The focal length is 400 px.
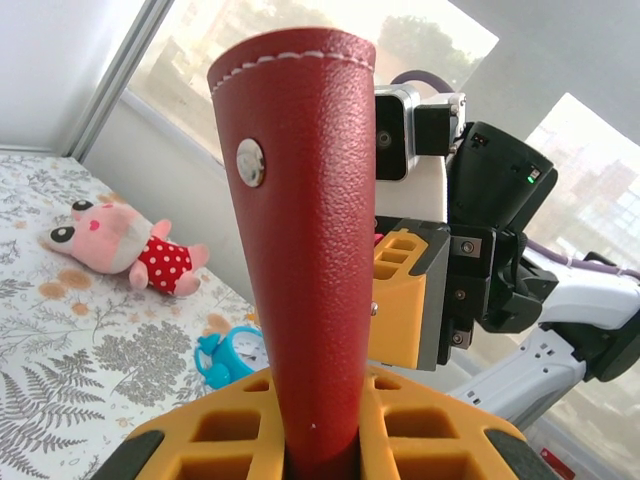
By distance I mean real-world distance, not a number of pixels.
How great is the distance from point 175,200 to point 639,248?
36.90 inches

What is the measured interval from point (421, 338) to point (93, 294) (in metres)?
0.50

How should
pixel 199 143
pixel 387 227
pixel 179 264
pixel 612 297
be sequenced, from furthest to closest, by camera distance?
pixel 199 143
pixel 179 264
pixel 612 297
pixel 387 227

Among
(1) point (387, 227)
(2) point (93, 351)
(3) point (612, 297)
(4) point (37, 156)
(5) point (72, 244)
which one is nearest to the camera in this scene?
(1) point (387, 227)

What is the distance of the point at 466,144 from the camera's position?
247 mm

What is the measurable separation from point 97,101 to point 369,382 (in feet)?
2.90

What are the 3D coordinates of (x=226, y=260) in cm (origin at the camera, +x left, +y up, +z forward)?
(19.5, -4.4, 86.2)

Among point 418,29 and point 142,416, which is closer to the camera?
point 142,416

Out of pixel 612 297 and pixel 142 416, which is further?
pixel 142 416

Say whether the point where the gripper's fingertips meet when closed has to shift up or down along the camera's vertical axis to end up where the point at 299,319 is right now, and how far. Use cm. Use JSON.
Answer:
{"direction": "up", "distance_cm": 2.4}

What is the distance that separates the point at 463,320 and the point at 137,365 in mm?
411

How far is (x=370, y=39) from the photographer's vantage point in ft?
2.40

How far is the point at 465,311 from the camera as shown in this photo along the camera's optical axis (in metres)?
0.19

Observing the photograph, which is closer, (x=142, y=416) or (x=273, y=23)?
(x=142, y=416)

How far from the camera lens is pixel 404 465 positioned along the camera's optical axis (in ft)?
0.19

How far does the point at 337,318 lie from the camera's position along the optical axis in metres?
0.05

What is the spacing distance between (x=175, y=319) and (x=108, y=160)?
19.00 inches

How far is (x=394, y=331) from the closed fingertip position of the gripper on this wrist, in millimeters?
48

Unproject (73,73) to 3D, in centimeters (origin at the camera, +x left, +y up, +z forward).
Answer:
(45.2, 31.1, 72.7)

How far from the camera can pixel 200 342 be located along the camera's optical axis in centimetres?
56.8

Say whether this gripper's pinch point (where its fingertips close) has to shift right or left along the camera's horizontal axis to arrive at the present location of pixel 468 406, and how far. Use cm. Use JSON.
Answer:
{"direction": "right", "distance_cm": 2.5}

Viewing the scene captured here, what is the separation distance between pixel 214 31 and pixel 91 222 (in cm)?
47.5

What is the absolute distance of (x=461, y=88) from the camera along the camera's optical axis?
0.73 meters

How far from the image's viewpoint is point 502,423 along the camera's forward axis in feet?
0.21

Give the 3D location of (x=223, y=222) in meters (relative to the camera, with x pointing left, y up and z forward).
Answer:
(0.199, 0.038, 0.849)

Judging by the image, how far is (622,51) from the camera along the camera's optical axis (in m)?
0.68

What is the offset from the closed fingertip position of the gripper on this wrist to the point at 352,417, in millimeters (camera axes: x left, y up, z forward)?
(-4, 9, -36)
